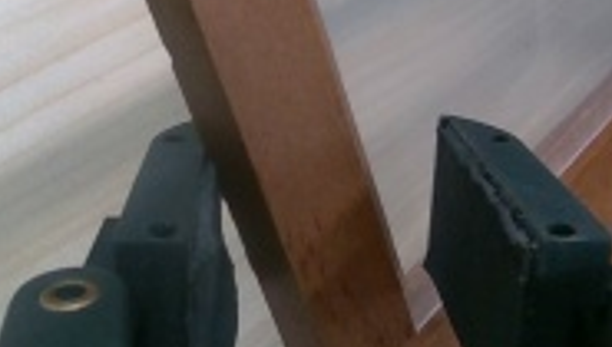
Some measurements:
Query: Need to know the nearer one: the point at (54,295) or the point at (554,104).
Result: the point at (54,295)
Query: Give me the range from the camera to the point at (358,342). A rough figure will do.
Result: 9 cm
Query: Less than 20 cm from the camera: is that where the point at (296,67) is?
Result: yes
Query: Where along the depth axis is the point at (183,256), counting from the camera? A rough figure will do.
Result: 7 cm
